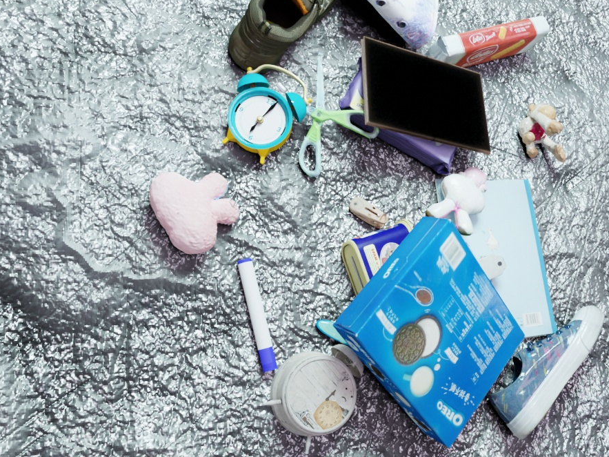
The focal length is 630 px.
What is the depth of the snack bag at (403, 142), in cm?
94.1
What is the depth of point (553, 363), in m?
0.898
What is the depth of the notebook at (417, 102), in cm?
91.8
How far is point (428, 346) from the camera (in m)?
0.799
